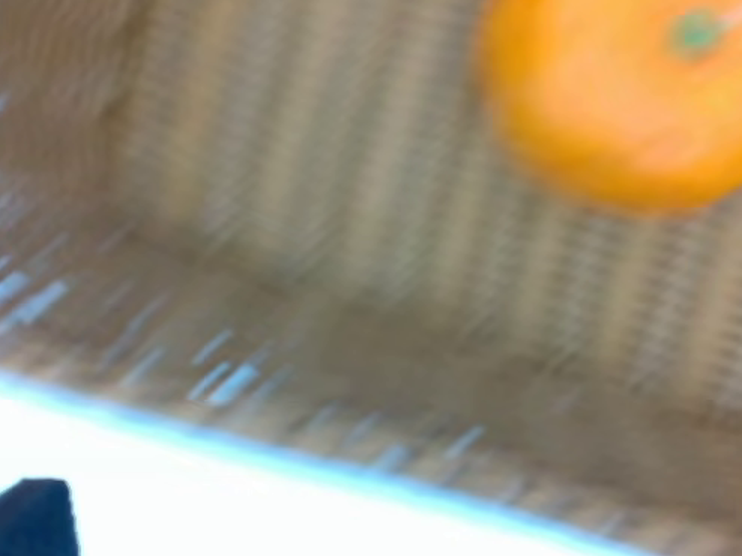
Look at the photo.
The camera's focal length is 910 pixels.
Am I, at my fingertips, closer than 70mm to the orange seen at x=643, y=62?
Nope

